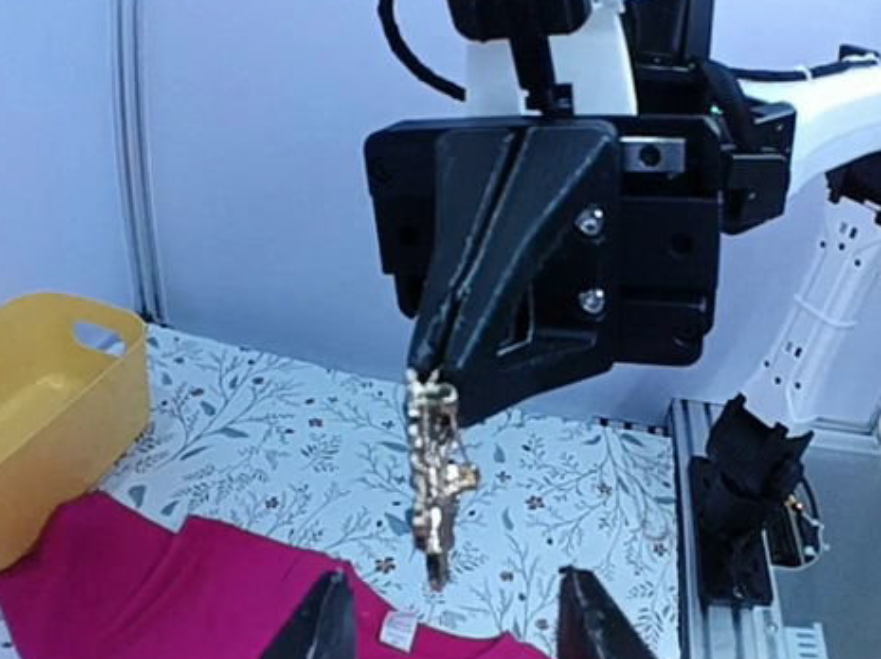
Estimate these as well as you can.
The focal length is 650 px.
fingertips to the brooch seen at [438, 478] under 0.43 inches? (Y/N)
N
